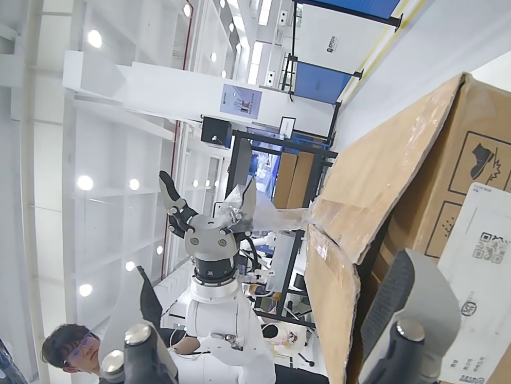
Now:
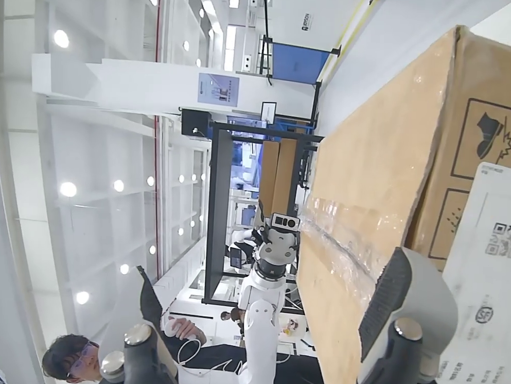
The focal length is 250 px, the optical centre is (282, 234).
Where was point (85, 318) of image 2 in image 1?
[85, 311]
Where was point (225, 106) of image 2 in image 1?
[245, 118]
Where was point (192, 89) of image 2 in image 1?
[215, 99]
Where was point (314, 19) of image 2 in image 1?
[339, 42]
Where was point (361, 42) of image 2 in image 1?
[382, 67]
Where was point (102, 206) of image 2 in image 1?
[116, 202]
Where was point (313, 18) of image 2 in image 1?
[338, 41]
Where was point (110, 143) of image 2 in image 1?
[130, 142]
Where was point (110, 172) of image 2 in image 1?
[127, 171]
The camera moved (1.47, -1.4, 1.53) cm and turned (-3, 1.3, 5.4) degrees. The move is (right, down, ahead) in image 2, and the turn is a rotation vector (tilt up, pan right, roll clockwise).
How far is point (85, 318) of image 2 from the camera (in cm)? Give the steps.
Same point in image 1: (85, 311)
Lens distortion: too large to triangulate
Depth ≈ 371.5 cm
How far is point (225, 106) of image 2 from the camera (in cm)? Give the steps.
Same point in image 1: (245, 118)
Lens distortion: small
Without the rotation = (245, 118) rotated by (3, -1.3, -5.4) degrees = (226, 106)
Shift in x = 226 - 225 = 1 px, too small to triangulate
Depth ≈ 390.7 cm
